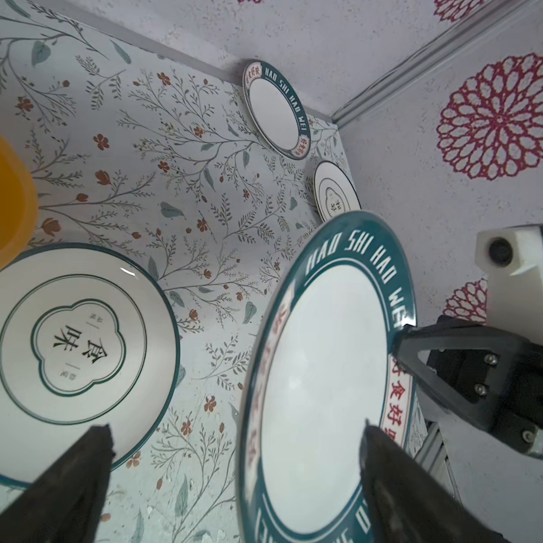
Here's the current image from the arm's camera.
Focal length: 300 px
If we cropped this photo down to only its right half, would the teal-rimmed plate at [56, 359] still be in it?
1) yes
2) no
2
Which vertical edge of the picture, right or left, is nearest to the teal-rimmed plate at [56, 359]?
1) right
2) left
2
